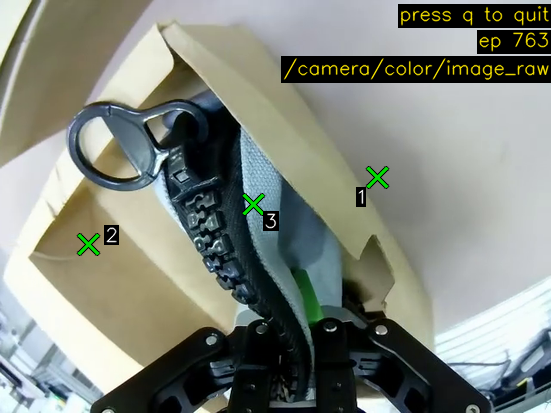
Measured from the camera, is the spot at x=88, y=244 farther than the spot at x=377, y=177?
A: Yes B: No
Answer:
A
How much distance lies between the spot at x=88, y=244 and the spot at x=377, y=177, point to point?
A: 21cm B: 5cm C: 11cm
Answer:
A
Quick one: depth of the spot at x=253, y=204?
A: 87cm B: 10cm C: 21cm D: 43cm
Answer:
B
